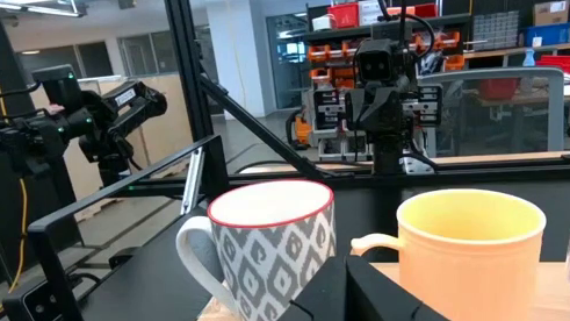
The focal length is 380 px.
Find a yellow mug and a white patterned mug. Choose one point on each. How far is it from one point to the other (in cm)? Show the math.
Yellow mug: at (478, 215), depth: about 26.0 cm
White patterned mug: at (269, 223), depth: about 21.5 cm
Gap across the image: about 14.0 cm
Depth gap = 26.0 - 21.5 = 4.5 cm
Total distance = sqrt(gap across the image^2 + depth gap^2) = sqrt(14.0^2 + 4.5^2) = 14.7 cm
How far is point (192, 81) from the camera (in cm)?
70.8
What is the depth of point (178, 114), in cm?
376.4
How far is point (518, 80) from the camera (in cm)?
119.7
